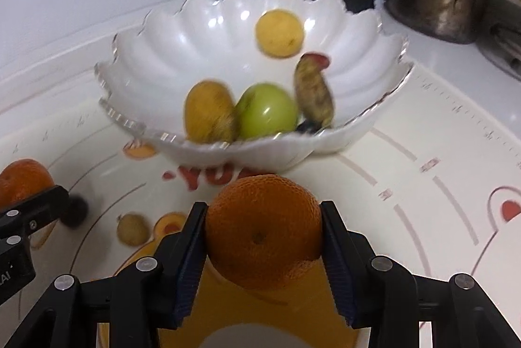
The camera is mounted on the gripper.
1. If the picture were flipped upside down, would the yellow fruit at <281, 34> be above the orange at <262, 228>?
No.
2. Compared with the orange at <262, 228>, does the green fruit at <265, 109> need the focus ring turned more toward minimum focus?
No.
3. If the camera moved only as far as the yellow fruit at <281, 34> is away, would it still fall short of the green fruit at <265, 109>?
No.
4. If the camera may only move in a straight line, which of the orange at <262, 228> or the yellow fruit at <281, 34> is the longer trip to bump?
The yellow fruit.
